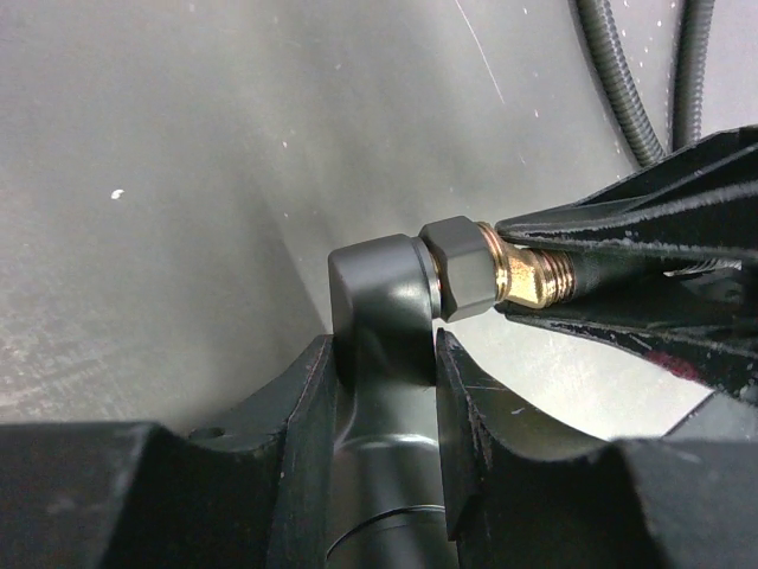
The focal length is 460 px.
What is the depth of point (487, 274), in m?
0.128
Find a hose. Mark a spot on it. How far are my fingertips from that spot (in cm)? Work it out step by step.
Where the fingertips would meet: pixel (387, 345), depth ≈ 14.9 cm
Hose: pixel (693, 52), depth ≈ 27.0 cm
Forward = object depth - fingertip depth = 27.0 - 14.9 = 12.1 cm
Right of the fingertips ≈ 18.1 cm
Down from the fingertips ≈ -15.6 cm
Distance = √(forward² + right² + down²) = √(12.1² + 18.1² + (-15.6)²) = 26.8 cm
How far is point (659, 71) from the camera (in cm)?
27.3
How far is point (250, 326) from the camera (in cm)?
18.9
